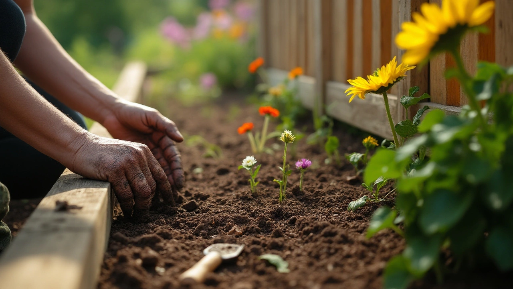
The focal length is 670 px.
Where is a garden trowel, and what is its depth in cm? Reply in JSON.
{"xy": [211, 261], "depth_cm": 92.1}
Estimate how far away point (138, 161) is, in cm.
106.0
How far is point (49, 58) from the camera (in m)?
1.360
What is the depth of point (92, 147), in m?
1.049
